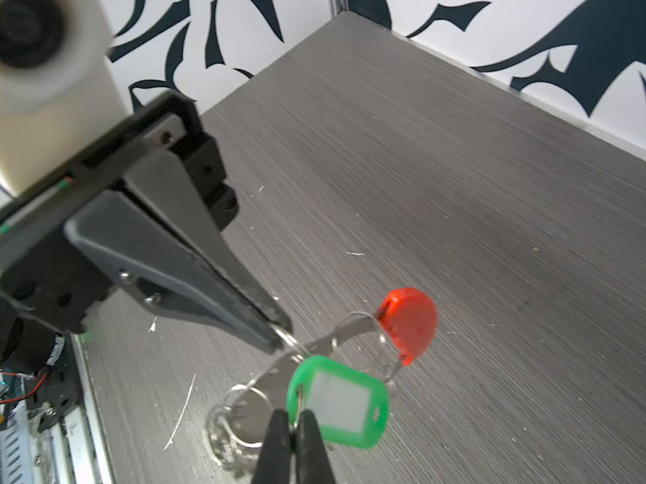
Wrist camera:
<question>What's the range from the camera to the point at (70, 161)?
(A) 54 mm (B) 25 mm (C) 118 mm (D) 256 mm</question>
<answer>(C)</answer>
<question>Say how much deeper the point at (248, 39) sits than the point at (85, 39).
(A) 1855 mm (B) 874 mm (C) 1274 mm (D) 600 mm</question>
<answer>(D)</answer>
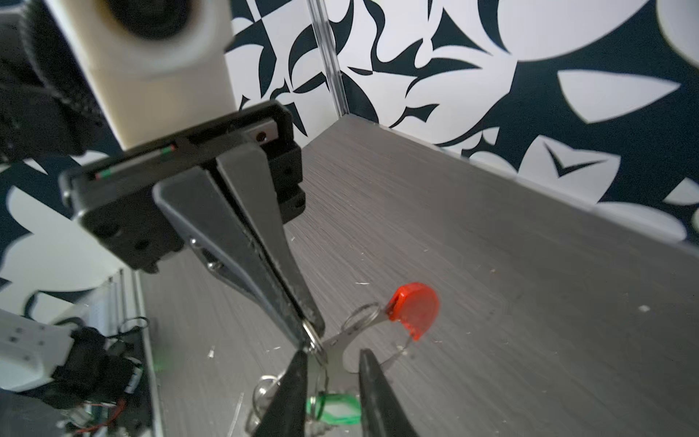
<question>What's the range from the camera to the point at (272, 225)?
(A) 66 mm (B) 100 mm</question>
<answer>(B)</answer>
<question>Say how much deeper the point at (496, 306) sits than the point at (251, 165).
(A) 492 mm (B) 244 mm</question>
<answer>(B)</answer>
